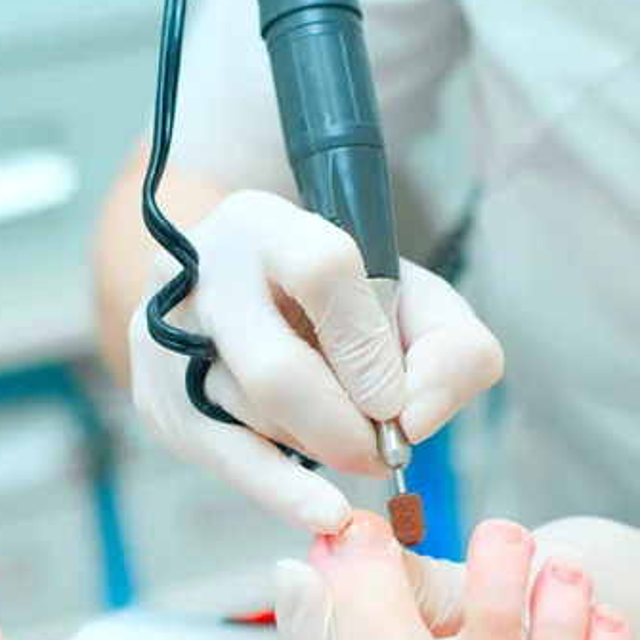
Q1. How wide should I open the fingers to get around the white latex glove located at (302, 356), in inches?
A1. 3.6 in

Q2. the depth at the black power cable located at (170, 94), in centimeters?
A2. 46.1 cm

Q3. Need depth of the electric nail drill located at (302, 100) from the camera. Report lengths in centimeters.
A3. 44.9 cm

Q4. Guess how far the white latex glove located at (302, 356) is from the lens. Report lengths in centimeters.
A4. 44.3 cm

